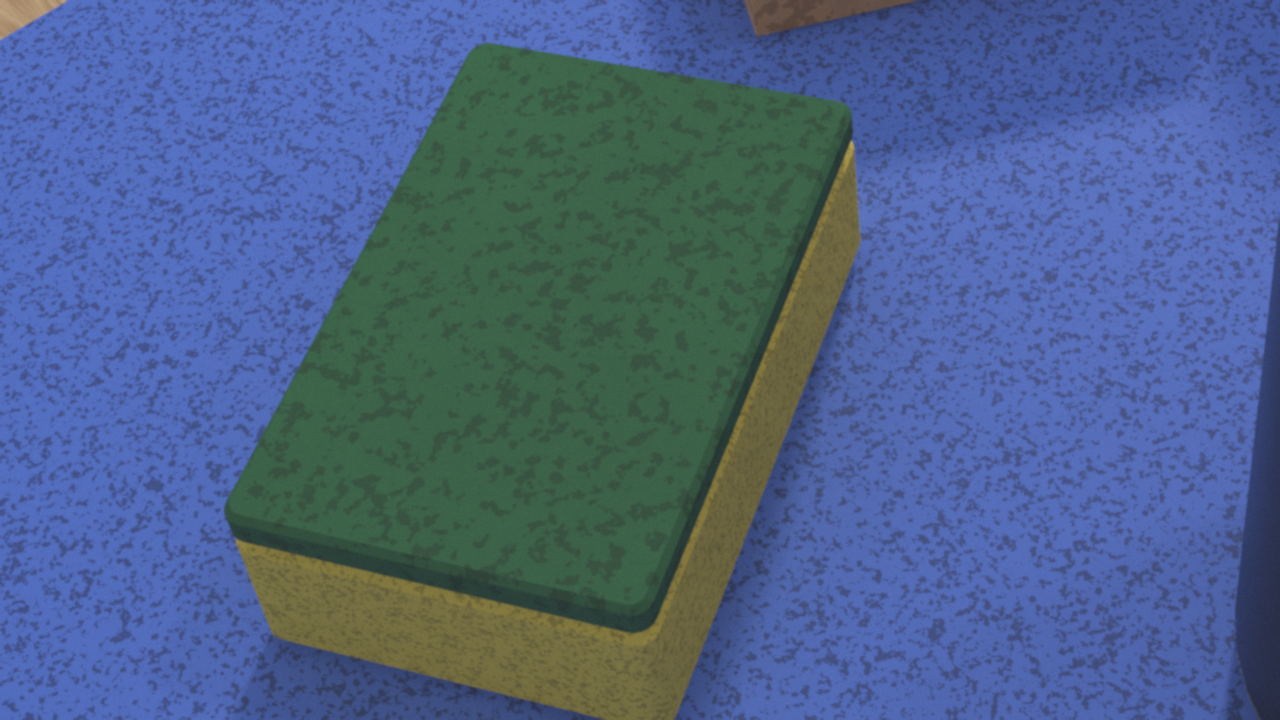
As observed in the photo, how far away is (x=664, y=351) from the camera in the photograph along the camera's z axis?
0.357 m

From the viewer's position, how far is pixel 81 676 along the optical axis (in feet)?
1.216

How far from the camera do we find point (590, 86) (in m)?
0.391

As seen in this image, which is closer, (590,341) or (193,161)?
(590,341)

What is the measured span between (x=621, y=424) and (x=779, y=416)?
35 millimetres

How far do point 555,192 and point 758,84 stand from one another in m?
0.065

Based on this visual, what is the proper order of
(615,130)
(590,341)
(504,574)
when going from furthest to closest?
(615,130) → (590,341) → (504,574)

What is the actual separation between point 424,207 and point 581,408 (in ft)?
0.151

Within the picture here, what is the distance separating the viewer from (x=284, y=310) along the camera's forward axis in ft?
1.348

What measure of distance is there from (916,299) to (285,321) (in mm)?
98

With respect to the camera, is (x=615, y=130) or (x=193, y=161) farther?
(x=193, y=161)

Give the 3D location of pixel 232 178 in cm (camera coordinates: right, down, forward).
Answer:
(-6.7, -3.0, 43.1)

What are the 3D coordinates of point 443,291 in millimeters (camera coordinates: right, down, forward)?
(-28, -10, 368)

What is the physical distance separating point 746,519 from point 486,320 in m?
0.046

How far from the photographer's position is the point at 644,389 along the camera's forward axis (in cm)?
35.3

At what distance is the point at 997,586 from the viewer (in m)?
0.363

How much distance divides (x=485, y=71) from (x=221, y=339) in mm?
60

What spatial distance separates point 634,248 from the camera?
369 millimetres

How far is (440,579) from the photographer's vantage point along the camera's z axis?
1.115ft

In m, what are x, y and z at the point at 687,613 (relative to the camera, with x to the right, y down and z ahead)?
(0.006, 0.034, 0.349)

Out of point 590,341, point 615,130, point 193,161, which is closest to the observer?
point 590,341

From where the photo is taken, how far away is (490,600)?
342 millimetres

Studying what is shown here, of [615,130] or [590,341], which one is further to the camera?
[615,130]
